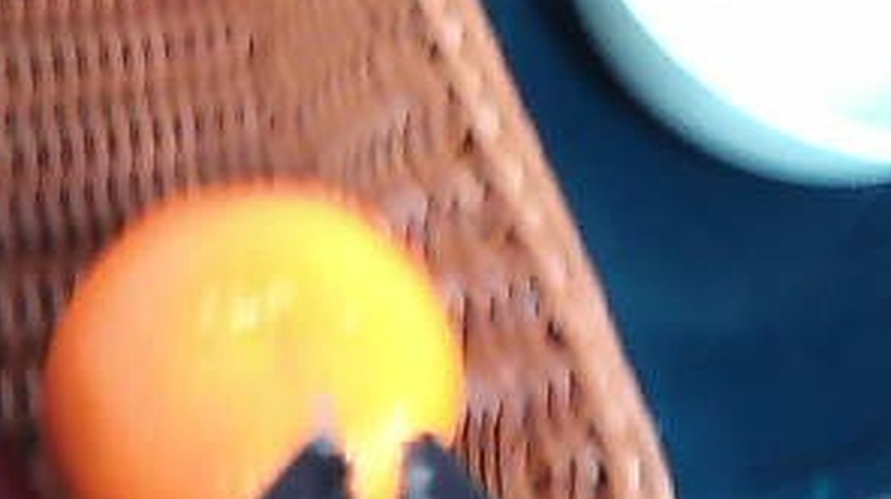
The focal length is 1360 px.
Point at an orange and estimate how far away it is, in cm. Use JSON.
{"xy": [257, 320], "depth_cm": 24.0}
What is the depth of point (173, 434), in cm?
23.2
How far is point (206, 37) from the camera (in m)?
0.333
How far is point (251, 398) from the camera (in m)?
0.234
